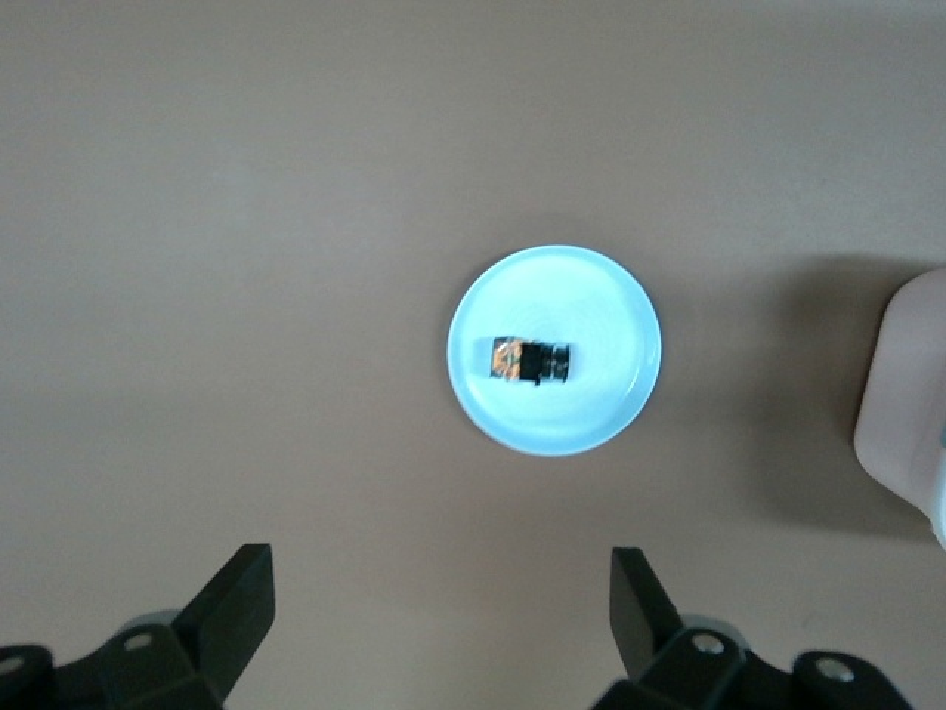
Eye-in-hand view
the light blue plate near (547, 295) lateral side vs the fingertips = right
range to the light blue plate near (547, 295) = 50.7 cm
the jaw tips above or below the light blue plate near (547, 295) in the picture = below
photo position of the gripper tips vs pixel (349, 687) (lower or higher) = higher
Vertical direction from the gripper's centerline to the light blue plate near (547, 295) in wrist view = up
